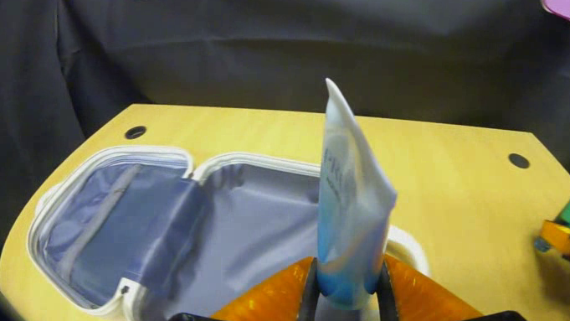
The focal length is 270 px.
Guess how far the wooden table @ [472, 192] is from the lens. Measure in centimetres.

33.4 cm

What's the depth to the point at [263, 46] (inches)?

18.9 in

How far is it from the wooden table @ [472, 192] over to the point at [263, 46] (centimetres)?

47.8 cm

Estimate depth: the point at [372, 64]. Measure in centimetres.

45.4 cm

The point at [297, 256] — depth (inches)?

10.7 in

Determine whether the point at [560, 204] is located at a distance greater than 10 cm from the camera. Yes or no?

Yes

